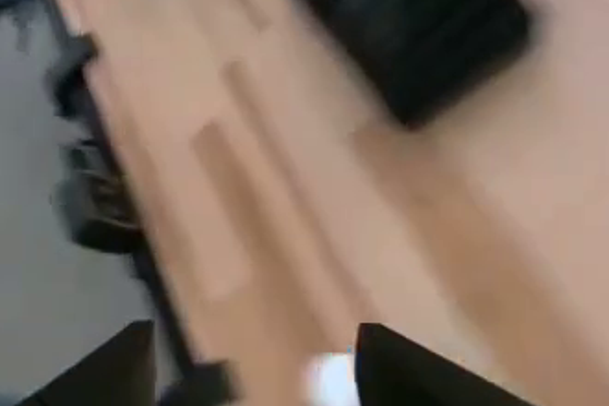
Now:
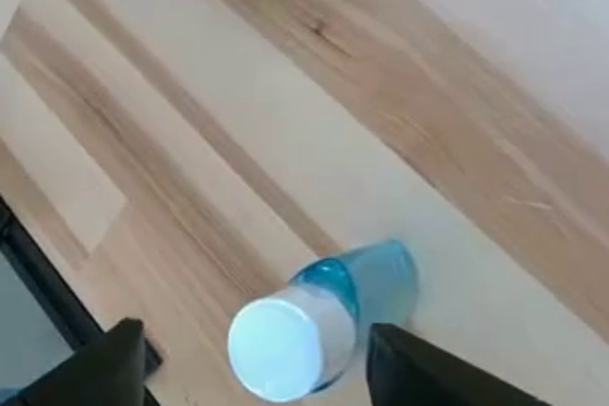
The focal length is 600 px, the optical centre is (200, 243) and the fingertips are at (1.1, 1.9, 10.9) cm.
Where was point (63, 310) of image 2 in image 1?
[177, 339]
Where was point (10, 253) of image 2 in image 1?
[152, 286]
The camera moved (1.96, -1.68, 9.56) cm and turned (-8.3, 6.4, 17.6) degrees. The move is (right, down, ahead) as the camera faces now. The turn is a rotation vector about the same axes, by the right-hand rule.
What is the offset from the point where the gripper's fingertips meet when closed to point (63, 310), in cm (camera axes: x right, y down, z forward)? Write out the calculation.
In image 1: (177, 339)
Lens distortion: small
With the camera's turn undone = (177, 339) rotated by (8.3, -6.4, -17.6) degrees = (128, 266)
Disparity in x = 128 − 63 = 65 px
Pixels from centre = 128 − 200 = -72 px
Depth = (focal length × move right − pixels from centre × move ahead) ÷ disparity = (600 × 1.96 − (-72) × 9.56) ÷ 65 = (1176 − (-688.32)) ÷ 65 = 1864.32 ÷ 65 = 28.7 cm
Right of the camera = (x − centre x) × depth ÷ focal length = (63 − 200) × 28.7 ÷ 600 = -6.6 cm
Down from the camera = (y − centre y) × depth ÷ focal length = (310 − 243) × 28.7 ÷ 600 = 3.2 cm
From the fingertips = (right, down, depth) − fingertips = (-6.6, 3.2, 28.7) − (1.1, 1.9, 10.9) = (-7.7, 1.3, 17.8) cm
Between the fingers? no
